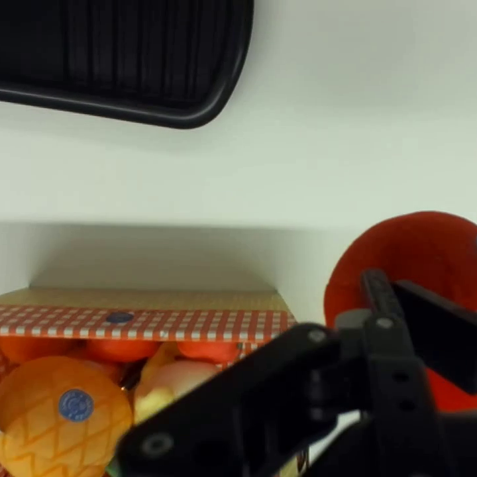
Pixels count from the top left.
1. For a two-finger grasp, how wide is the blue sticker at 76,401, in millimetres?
24 millimetres
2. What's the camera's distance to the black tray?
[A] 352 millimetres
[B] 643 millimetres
A
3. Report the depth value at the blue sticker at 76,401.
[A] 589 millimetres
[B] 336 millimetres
B
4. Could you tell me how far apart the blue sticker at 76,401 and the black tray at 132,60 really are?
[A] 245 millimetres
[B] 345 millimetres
A
